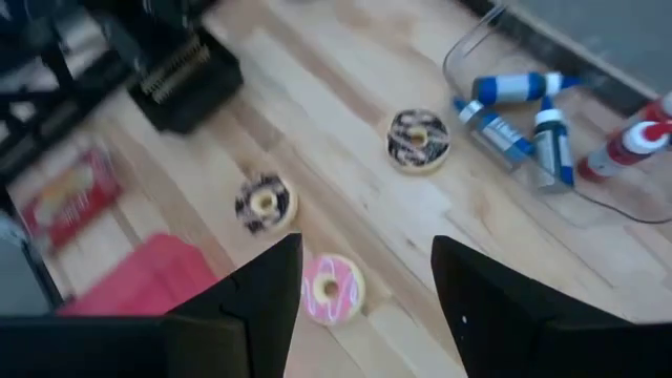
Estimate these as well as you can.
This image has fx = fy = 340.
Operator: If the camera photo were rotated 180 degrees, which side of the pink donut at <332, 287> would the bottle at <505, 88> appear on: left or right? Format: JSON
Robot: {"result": "left"}
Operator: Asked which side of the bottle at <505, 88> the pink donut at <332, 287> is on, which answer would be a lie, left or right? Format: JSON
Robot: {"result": "right"}
